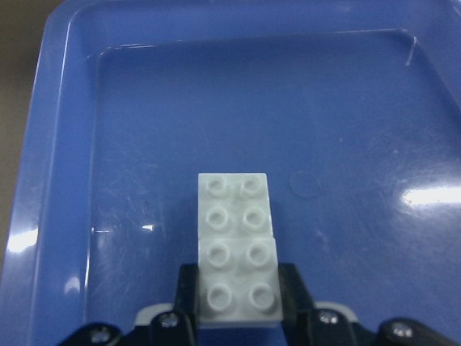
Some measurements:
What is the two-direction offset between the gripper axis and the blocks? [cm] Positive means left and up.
[0.1, 2.2]

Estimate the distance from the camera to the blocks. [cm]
15.5

